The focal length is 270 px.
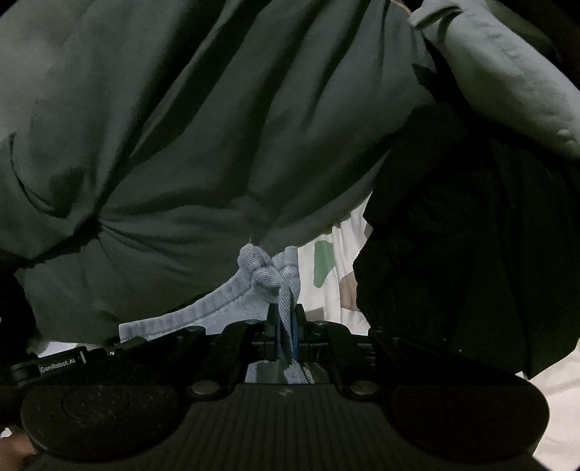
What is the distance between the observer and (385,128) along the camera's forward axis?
204mm

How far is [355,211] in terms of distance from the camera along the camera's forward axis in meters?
0.268

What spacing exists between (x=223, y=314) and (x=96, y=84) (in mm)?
254

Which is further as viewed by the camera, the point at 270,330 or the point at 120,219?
the point at 120,219

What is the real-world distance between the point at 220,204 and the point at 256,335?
0.587ft

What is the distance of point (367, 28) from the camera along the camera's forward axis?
0.170 m

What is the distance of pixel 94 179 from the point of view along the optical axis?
22.2cm

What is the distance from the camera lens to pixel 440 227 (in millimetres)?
181

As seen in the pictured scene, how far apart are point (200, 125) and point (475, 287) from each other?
0.823 feet

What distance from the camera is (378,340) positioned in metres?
0.080

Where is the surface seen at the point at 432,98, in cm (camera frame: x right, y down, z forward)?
(12.2, -12.8, 18.4)

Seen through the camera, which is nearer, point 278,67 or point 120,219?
point 278,67

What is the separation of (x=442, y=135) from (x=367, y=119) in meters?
0.064

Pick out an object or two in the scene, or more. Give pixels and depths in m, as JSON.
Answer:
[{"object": "black garment", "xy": [471, 254], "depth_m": 0.160}]

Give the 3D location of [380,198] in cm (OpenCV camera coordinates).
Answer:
(7.6, -4.2, 22.0)

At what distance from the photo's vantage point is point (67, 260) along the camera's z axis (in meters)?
0.270

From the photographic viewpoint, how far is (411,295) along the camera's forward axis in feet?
0.635

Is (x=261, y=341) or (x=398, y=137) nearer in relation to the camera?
(x=261, y=341)
